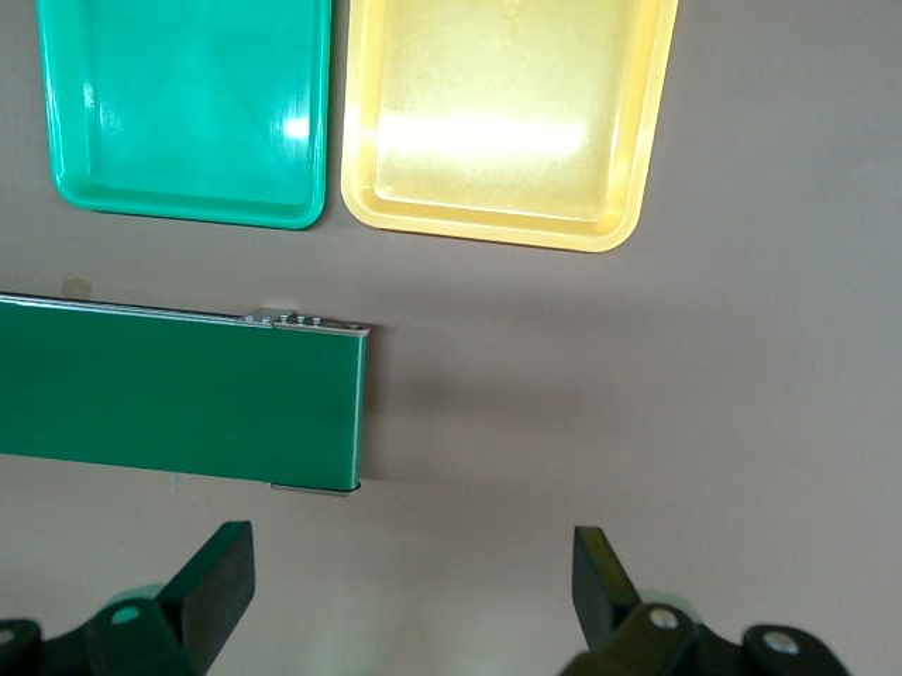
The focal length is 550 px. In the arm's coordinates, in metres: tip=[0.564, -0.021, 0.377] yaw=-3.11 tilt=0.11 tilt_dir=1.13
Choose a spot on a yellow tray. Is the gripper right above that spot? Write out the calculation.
Yellow tray: pixel (502, 116)
Spot straight below the gripper: (458, 319)
Error right in the picture ≈ 0.041 m
Error up in the picture ≈ 0.187 m
Picture right, in the arm's axes = (cos(yaw), sin(yaw)) = (cos(-3.11), sin(-3.11)) = (-1.000, -0.032)
Picture up, in the arm's axes = (-sin(yaw), cos(yaw)) = (0.032, -1.000)
Move = error right × picture right + error up × picture up = 0.041 × (-1.000, -0.032) + 0.187 × (0.032, -1.000) = (-0.035, -0.188) m
Target = tip + move = (0.564, -0.021) + (-0.035, -0.188) = (0.529, -0.209) m
Length of the move = √((-0.035)² + (-0.188)²) = 0.191 m
Lined up (within 0.02 m)? 0.191 ≥ 0.02, so no
